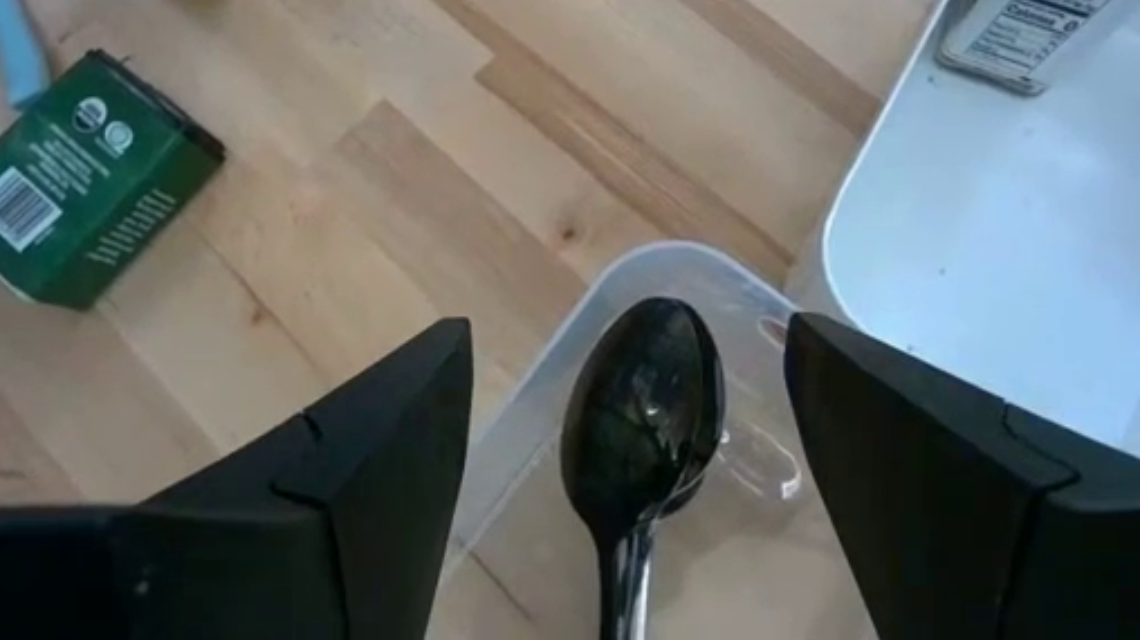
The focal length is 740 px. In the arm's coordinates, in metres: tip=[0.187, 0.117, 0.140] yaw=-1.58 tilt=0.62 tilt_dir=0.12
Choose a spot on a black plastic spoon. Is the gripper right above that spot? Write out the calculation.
Black plastic spoon: at (642, 409)
Spot straight below the gripper: (646, 385)
Offset right in the image ≈ -0.001 m
Offset up in the image ≈ -0.006 m
Image right, in the arm's axes = (cos(yaw), sin(yaw)) = (cos(-1.58), sin(-1.58)) = (-0.009, -1.000)
Image up, in the arm's axes = (-sin(yaw), cos(yaw)) = (1.000, -0.009)
Move = offset right · image right + offset up · image up = -0.001 · (-0.009, -1.000) + (-0.006) · (1.000, -0.009) = (-0.006, 0.001) m
Target = tip + move = (0.187, 0.117) + (-0.006, 0.001) = (0.181, 0.118) m
Length of the move = √((-0.006)² + 0.001²) = 0.006 m
Lined up (within 0.02 m)? 0.006 < 0.02, so yes
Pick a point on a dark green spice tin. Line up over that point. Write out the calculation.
Dark green spice tin: at (75, 180)
Spot straight below the gripper: (646, 385)
Offset right in the image ≈ -0.199 m
Offset up in the image ≈ 0.072 m
Image right, in the arm's axes = (cos(yaw), sin(yaw)) = (cos(-1.58), sin(-1.58)) = (-0.009, -1.000)
Image up, in the arm's axes = (-sin(yaw), cos(yaw)) = (1.000, -0.009)
Move = offset right · image right + offset up · image up = -0.199 · (-0.009, -1.000) + 0.072 · (1.000, -0.009) = (0.074, 0.198) m
Target = tip + move = (0.187, 0.117) + (0.074, 0.198) = (0.261, 0.315) m
Length of the move = √(0.074² + 0.198²) = 0.211 m
Lined up to begin with (within 0.02 m)? 0.211 ≥ 0.02, so no
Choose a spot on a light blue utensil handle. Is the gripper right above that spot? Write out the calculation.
Light blue utensil handle: at (10, 23)
Spot straight below the gripper: (646, 385)
Offset right in the image ≈ -0.259 m
Offset up in the image ≈ 0.150 m
Image right, in the arm's axes = (cos(yaw), sin(yaw)) = (cos(-1.58), sin(-1.58)) = (-0.009, -1.000)
Image up, in the arm's axes = (-sin(yaw), cos(yaw)) = (1.000, -0.009)
Move = offset right · image right + offset up · image up = -0.259 · (-0.009, -1.000) + 0.150 · (1.000, -0.009) = (0.152, 0.258) m
Target = tip + move = (0.187, 0.117) + (0.152, 0.258) = (0.339, 0.375) m
Length of the move = √(0.152² + 0.258²) = 0.299 m
Lined up (within 0.02 m)? 0.299 ≥ 0.02, so no
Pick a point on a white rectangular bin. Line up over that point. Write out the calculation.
White rectangular bin: at (1118, 259)
Spot straight below the gripper: (646, 385)
Offset right in the image ≈ 0.172 m
Offset up in the image ≈ 0.047 m
Image right, in the arm's axes = (cos(yaw), sin(yaw)) = (cos(-1.58), sin(-1.58)) = (-0.009, -1.000)
Image up, in the arm's axes = (-sin(yaw), cos(yaw)) = (1.000, -0.009)
Move = offset right · image right + offset up · image up = 0.172 · (-0.009, -1.000) + 0.047 · (1.000, -0.009) = (0.045, -0.172) m
Target = tip + move = (0.187, 0.117) + (0.045, -0.172) = (0.232, -0.055) m
Length of the move = √(0.045² + (-0.172)²) = 0.178 m
Lined up to begin with (within 0.02 m)? 0.178 ≥ 0.02, so no
